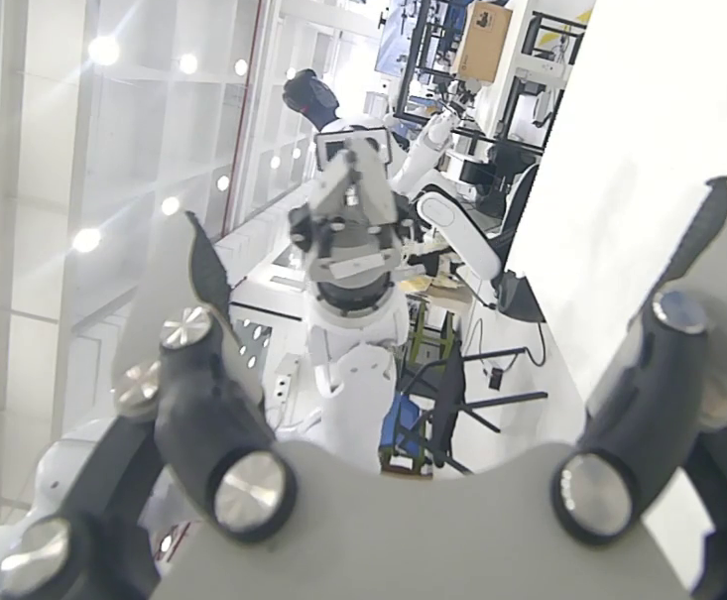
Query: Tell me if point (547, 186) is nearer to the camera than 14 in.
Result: no
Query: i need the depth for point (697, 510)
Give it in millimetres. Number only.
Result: 225
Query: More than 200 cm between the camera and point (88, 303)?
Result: yes
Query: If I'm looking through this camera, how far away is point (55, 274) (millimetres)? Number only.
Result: 3774
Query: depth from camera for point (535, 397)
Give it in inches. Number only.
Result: 96.1
